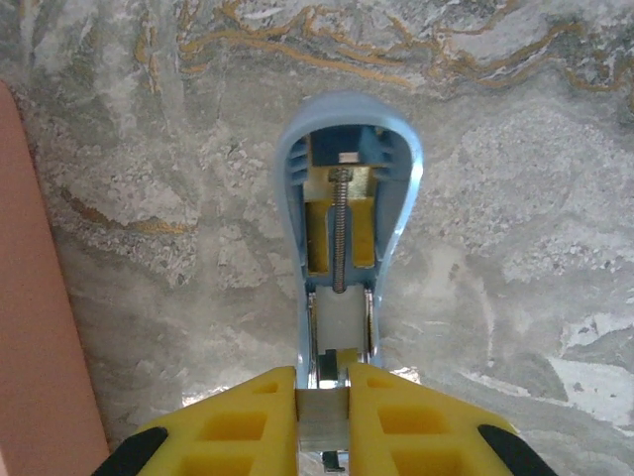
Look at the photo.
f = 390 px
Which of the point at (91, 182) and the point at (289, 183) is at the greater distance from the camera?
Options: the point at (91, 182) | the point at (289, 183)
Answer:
the point at (91, 182)
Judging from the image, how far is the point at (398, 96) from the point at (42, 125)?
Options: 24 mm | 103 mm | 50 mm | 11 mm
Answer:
103 mm
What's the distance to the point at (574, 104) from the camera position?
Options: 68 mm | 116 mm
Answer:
116 mm
